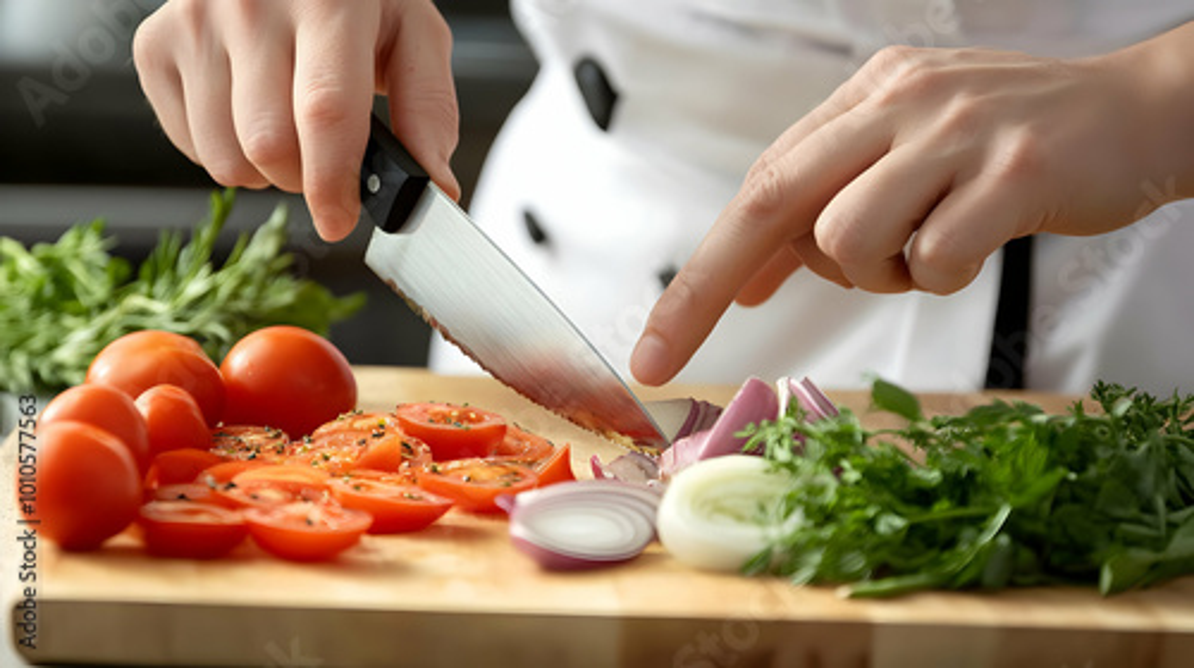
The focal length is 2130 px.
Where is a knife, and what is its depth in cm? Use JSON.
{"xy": [490, 301], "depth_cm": 104.0}
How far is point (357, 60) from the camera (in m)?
0.989
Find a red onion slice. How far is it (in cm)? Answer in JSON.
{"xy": [724, 428], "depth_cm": 96.8}
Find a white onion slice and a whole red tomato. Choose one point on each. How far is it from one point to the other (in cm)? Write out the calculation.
White onion slice: at (583, 523), depth: about 90.9 cm
Whole red tomato: at (161, 368), depth: about 106.1 cm
Offset in the image plane: about 22.1 cm
Depth offset = 106.1 - 90.9 = 15.2 cm
Total distance = sqrt(offset in the image plane^2 + depth offset^2) = sqrt(22.1^2 + 15.2^2) = 26.8 cm
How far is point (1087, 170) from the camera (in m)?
0.971
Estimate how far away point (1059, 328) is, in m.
1.226
